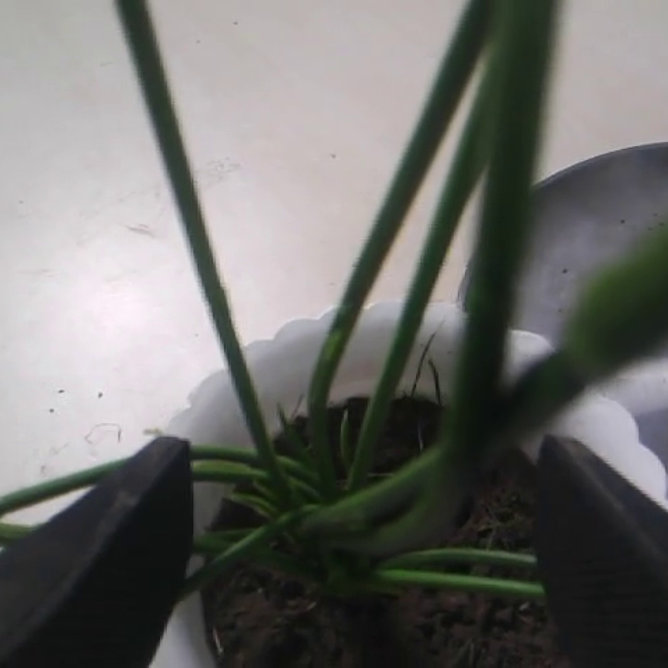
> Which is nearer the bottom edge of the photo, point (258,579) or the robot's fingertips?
point (258,579)
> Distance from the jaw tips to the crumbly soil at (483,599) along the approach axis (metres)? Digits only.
0.030
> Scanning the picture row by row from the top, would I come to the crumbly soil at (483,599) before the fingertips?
no
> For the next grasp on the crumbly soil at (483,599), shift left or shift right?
right
